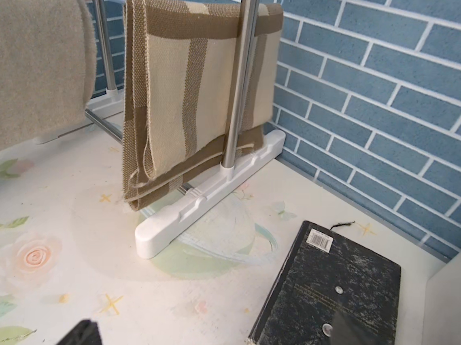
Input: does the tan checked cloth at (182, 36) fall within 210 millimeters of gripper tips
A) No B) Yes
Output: A)
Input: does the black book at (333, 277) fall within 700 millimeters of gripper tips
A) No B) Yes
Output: B)
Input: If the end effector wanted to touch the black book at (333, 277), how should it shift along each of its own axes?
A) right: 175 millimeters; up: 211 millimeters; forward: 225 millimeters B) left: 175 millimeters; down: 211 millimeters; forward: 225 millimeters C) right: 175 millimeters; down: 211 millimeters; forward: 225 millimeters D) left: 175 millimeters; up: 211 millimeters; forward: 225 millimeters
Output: C)
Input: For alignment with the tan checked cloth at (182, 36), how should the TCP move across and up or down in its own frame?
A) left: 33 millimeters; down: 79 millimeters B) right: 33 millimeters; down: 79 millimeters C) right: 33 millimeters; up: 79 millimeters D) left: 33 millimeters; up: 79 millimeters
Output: D)
